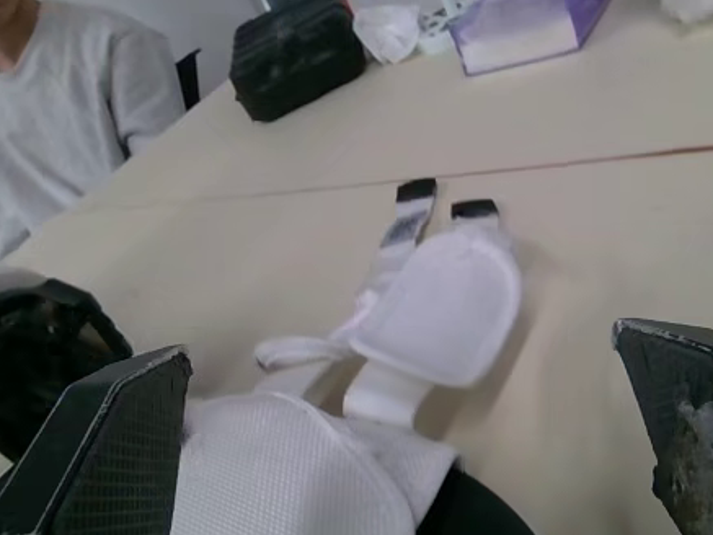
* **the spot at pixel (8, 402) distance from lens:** 22.6 cm
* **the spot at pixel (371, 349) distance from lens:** 22.1 cm
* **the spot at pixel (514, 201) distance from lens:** 32.5 cm
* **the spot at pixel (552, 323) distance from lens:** 24.3 cm
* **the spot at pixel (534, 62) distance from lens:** 47.6 cm
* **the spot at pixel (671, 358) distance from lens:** 8.3 cm
